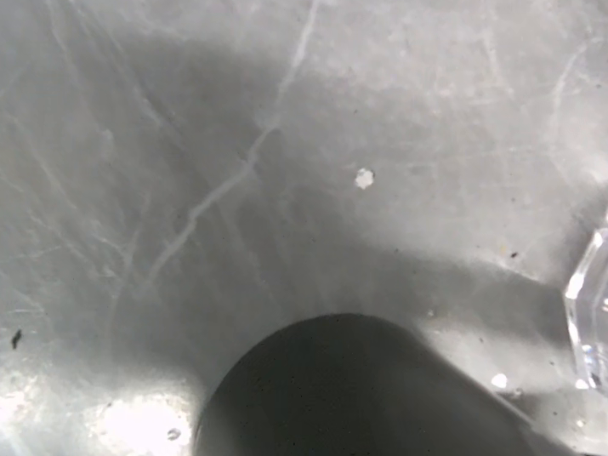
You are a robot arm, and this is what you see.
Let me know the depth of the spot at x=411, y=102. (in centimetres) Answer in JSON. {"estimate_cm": 15.2}
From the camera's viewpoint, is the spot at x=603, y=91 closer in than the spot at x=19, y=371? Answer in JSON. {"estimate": false}
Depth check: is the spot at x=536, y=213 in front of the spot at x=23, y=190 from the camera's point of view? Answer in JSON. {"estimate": false}
